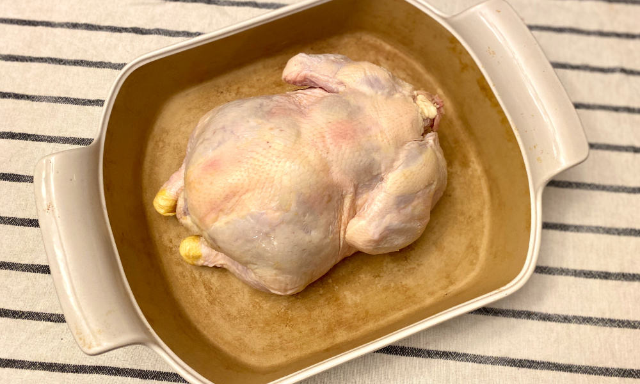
Question: Measure the straight-line distance from the spot at column 491, row 196 to the baking dish handle at pixel column 85, row 252. I need it in centimeters. No need to be exact. Tell me briefly.
Answer: About 36 cm.

Question: From the camera, how far is the baking dish handle at pixel column 85, row 252? I need it in centimeters. No need to be exact. Tell me briefly.
Answer: Close to 39 cm.

Question: Depth estimate for the spot at column 152, row 179, please. I need it in centimeters. No need to be exact. Tell me briefly.
Answer: 49 cm, roughly.

Question: How far does the spot at column 514, row 72 lie from the point of view of this shot? I need it in centimeters. No need to be exact. Tell me briefly.
Answer: Looks like 44 cm.

Question: Is the spot at column 14, row 132 less than 100 cm away from where the picture was taken?
Answer: yes

Question: Compute the norm of the vector from the spot at column 514, row 72 to the spot at column 14, row 132. I need it in centimeters. No need to be exact. Answer in a sentence.
Answer: I'd say 47 cm.

